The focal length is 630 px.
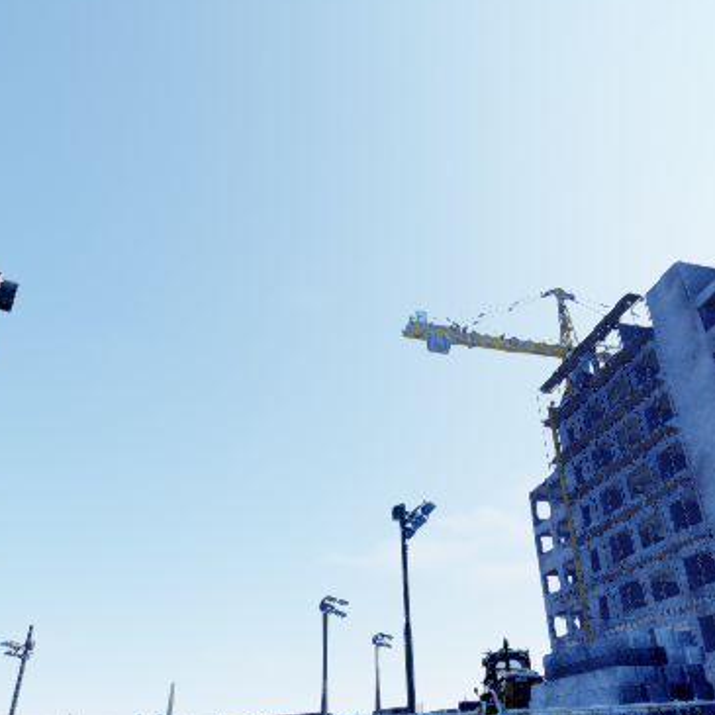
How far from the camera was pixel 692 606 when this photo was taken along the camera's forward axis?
1511 inches

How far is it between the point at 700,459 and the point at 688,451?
131 centimetres

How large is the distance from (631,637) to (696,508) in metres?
37.2

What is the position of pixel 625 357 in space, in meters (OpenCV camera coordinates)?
(22.32, 0.23, 49.80)

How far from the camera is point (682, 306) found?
44905 millimetres

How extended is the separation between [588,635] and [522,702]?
99.8ft

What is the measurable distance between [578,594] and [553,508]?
30.0 ft

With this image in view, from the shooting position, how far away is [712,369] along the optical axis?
134 ft

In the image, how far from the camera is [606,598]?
48498 millimetres

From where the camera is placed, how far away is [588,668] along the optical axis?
14.0 meters

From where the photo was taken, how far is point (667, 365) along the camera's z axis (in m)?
45.6

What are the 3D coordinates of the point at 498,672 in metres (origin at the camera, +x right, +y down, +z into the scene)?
(5.46, 12.10, 22.45)

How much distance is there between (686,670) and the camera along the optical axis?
41.3 feet

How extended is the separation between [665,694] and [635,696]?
2.13 ft

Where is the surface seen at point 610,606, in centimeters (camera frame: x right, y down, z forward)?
(2097, 2063, 4812)

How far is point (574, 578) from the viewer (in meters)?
60.2

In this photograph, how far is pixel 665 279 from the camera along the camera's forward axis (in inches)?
1866
